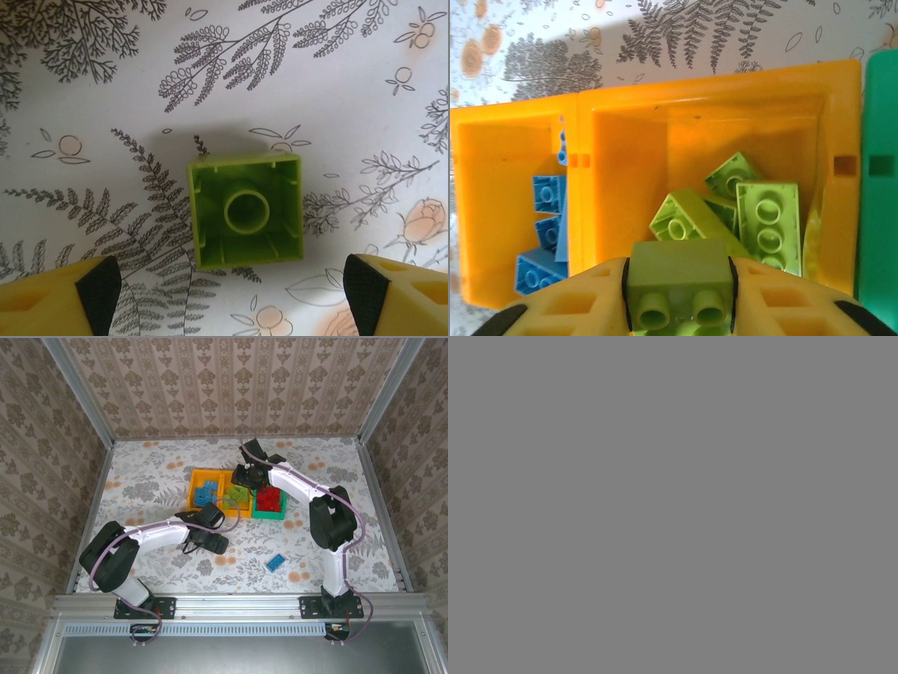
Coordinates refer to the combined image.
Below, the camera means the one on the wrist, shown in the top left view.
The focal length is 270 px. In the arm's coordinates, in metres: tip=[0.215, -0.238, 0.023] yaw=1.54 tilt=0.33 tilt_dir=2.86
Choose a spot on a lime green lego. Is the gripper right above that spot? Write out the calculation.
Lime green lego: at (245, 210)
Where the gripper would land: (231, 268)
Error right in the picture ≈ 0.005 m
Error up in the picture ≈ 0.018 m
Picture right, in the arm's axes = (cos(yaw), sin(yaw)) = (cos(1.54), sin(1.54)) = (0.031, 1.000)
Picture up, in the arm's axes = (-sin(yaw), cos(yaw)) = (-1.000, 0.031)
Move = error right × picture right + error up × picture up = 0.005 × (0.031, 1.000) + 0.018 × (-1.000, 0.031) = (-0.018, 0.006) m
Goal = tip + move = (0.215, -0.238) + (-0.018, 0.006) = (0.197, -0.232) m
Distance to move = √((-0.018)² + 0.006²) = 0.019 m
Lined up (within 0.02 m)? 0.019 < 0.02, so yes
